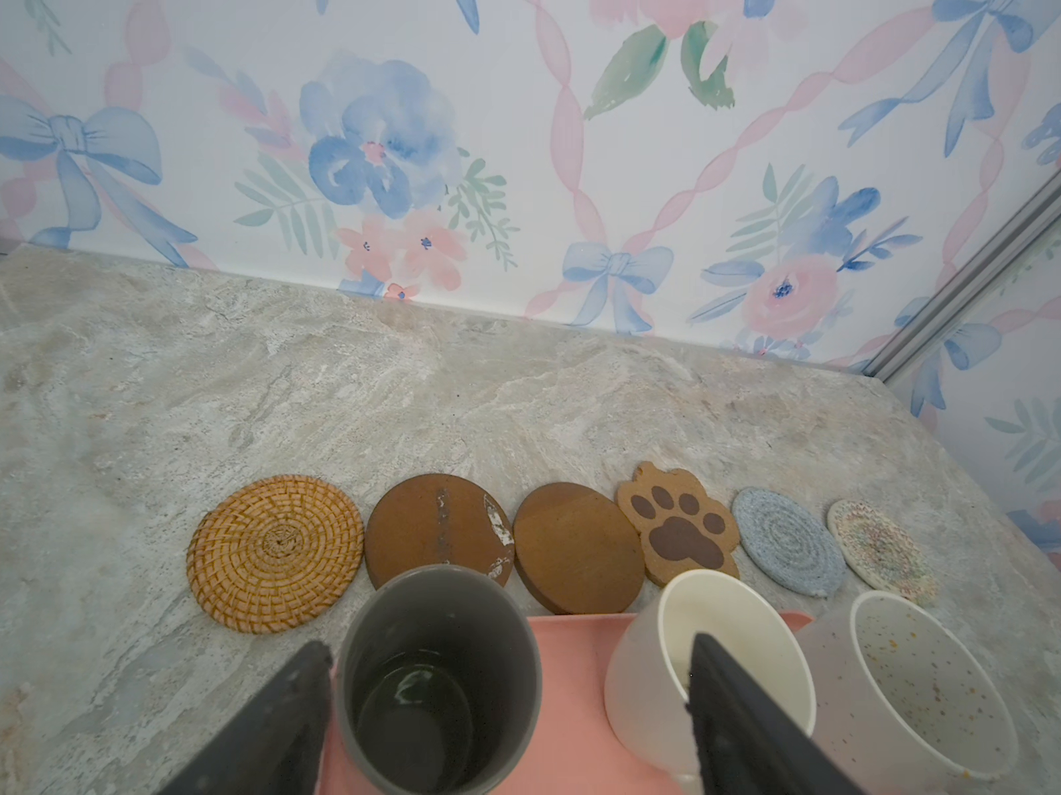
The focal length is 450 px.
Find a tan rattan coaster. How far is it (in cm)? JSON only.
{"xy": [275, 548], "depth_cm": 30.3}
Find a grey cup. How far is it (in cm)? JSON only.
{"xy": [439, 674], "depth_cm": 27.5}
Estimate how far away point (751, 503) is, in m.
0.439
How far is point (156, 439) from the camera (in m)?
0.337
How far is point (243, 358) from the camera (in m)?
0.411
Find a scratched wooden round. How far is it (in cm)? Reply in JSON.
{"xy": [439, 520], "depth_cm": 33.8}
